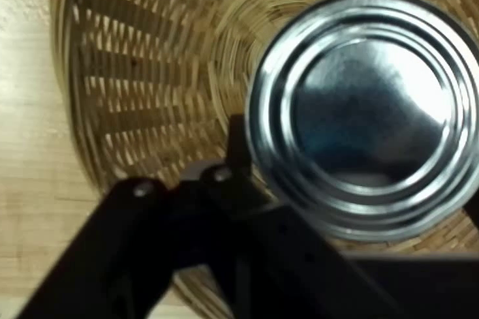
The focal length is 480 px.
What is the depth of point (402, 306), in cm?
8.0
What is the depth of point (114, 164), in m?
0.187
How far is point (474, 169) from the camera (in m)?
0.119
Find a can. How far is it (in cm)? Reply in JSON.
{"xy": [374, 107], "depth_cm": 12.2}
